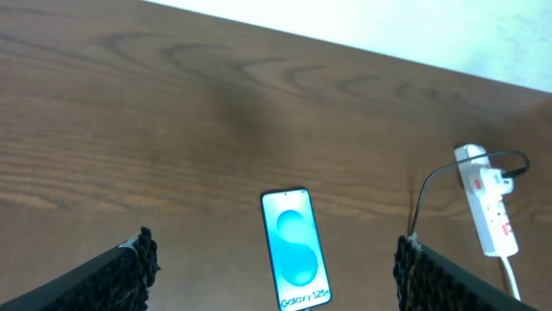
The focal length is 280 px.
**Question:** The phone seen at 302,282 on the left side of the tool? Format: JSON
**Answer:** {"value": false}

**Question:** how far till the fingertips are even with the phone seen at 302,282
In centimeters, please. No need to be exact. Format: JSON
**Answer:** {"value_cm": 19}

